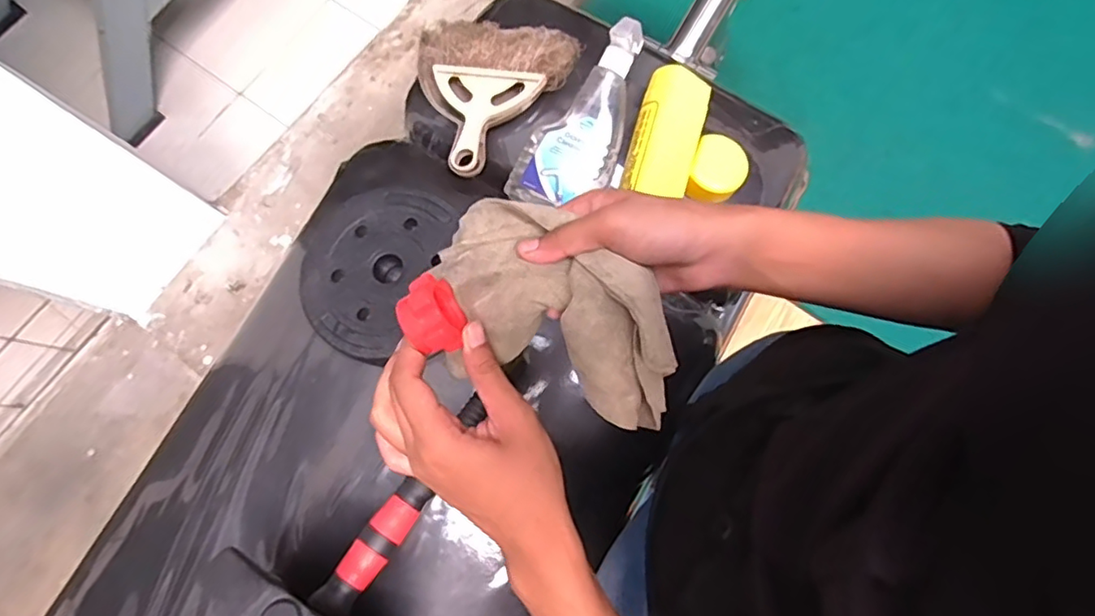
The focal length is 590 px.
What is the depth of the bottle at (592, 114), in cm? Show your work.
Opposite edges: (637, 19), (531, 202)
Actual size ≈ 22.4 cm
Size in the image = √((637 − 531)² + (202 − 19)²) = 211 px
Distance from the camera = focal length × actual size ÷ size in the image = 590 × 22.4 ÷ 211 = 62.6 cm
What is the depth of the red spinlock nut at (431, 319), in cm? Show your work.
Opposite edges: (419, 275), (457, 350)
Actual size ≈ 4.4 cm
Size in the image = √((457 − 419)² + (350 − 275)²) = 84 px
Distance from the camera = focal length × actual size ÷ size in the image = 590 × 4.4 ÷ 84 = 30.9 cm
